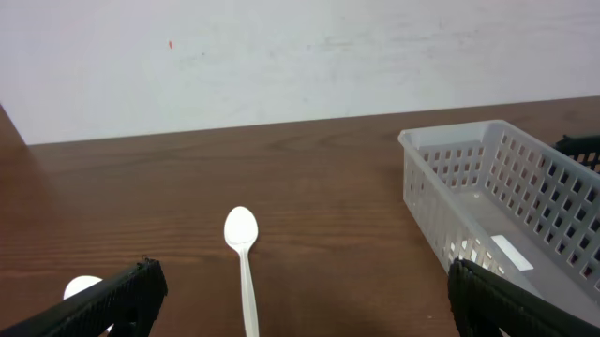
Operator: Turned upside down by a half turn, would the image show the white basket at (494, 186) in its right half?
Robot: no
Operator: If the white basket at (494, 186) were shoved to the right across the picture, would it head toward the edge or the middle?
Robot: the edge
